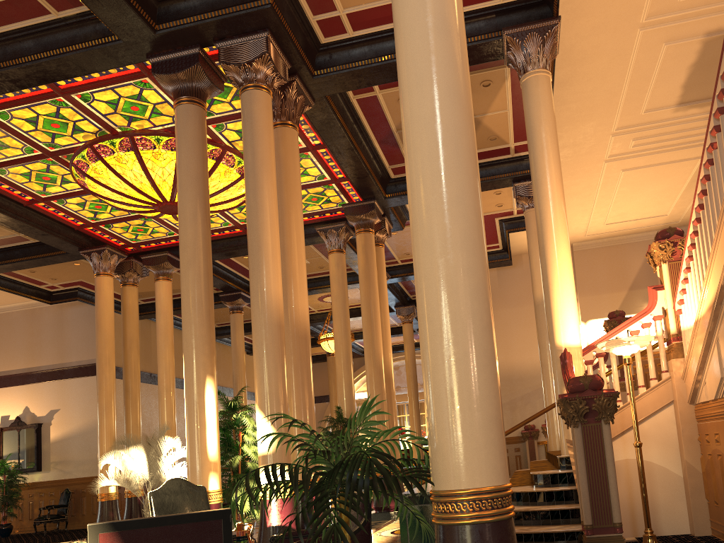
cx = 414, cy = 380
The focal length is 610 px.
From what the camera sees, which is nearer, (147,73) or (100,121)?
(147,73)

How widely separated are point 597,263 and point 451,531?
49.2 ft

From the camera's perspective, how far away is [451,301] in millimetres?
2701

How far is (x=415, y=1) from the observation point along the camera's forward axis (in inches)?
114

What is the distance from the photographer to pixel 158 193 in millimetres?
9838

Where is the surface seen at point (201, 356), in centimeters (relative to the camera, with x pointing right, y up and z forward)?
(-229, 27, 671)

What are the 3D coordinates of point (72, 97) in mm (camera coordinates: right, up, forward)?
(-4506, 3731, 8101)

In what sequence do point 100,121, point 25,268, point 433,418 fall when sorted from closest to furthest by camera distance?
point 433,418, point 100,121, point 25,268

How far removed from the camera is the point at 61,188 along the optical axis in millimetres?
10538

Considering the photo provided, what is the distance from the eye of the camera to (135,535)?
2.88 meters

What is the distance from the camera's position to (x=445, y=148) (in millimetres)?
2785

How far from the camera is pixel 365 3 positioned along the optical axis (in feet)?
22.8

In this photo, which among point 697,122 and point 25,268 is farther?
point 25,268

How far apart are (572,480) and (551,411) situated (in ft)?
15.7

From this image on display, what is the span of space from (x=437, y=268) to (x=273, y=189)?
187 inches

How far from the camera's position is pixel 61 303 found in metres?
16.9

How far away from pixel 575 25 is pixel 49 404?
1562cm

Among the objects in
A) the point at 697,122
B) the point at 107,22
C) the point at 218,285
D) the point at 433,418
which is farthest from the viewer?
the point at 218,285

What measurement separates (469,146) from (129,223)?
36.9 ft

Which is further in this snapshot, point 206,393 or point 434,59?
point 206,393

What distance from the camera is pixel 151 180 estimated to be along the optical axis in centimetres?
957

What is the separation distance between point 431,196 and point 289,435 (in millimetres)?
1318

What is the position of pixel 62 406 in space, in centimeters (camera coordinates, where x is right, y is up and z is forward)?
(-937, -70, 1658)
